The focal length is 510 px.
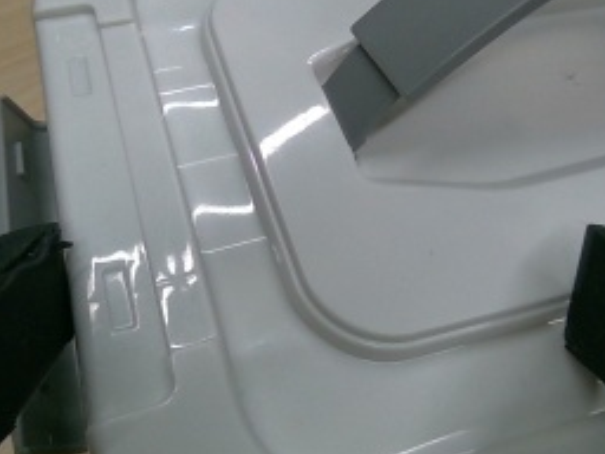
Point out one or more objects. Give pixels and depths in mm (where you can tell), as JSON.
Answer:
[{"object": "handle", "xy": [480, 5]}, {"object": "grey side latch", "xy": [17, 166], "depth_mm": 103}, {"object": "lid", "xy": [431, 218], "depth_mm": 102}]

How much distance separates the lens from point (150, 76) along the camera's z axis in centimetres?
11.3

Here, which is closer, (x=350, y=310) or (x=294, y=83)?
(x=350, y=310)

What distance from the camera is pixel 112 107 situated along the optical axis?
0.104 m

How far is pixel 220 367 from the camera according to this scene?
0.087 meters

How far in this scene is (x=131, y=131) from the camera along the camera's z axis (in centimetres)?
10.3

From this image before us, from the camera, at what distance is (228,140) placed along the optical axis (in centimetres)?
11.1

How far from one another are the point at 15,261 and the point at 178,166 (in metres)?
0.039

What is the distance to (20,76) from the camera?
0.885ft

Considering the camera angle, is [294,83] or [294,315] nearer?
[294,315]

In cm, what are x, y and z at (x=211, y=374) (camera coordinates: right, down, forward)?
(-1.5, 2.5, 8.6)

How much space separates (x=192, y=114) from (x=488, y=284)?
7.1 centimetres

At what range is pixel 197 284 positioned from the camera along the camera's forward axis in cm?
9.2

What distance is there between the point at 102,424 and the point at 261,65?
8.4 cm

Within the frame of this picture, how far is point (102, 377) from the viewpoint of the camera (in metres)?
0.083

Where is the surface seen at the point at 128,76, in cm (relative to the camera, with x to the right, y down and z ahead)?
(-3.8, -3.3, 11.0)

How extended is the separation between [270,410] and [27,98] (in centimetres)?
24.8
